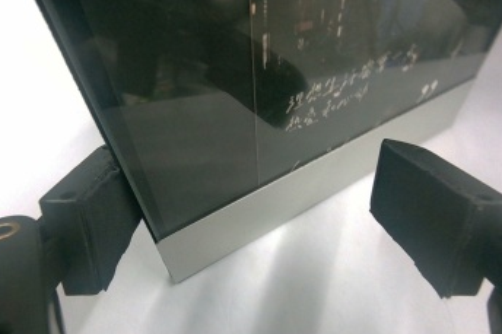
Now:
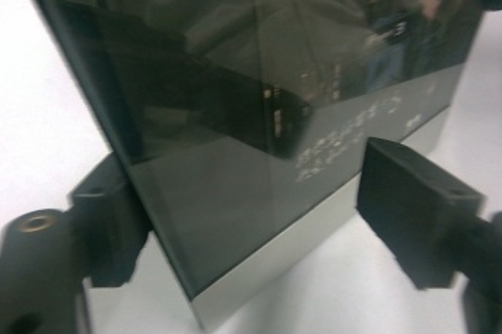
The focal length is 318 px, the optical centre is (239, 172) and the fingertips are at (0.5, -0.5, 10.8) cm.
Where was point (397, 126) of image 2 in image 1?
[411, 89]
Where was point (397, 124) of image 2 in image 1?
[411, 87]
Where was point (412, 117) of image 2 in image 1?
[429, 82]
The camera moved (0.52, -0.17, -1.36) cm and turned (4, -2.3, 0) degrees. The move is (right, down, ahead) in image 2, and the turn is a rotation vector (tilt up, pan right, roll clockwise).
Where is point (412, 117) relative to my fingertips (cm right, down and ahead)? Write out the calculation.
In image 1: (429, 82)
Lens distortion: small
Without the rotation = (429, 82) rotated by (-4, 2.3, 0) degrees = (443, 104)
Disparity in x = 443 - 412 = 31 px
Pixels from centre = 443 - 239 = 204 px
Depth = (focal length * move right - pixels from centre * move ahead) / disparity = (318 * 0.52 - 204 * (-1.36)) / 31 = (165.36 - (-277.44)) / 31 = 442.8 / 31 = 14.3 cm
Right of the camera = (x - centre x) * depth / focal length = (412 - 239) * 14.3 / 318 = 7.8 cm
Down from the camera = (y - centre y) * depth / focal length = (117 - 172) * 14.3 / 318 = -2.5 cm
From the fingertips = (right, down, depth) - fingertips = (7.8, -2.5, 14.3) - (0.5, -0.5, 10.8) = (7.3, -2.0, 3.5) cm
Between the fingers? no
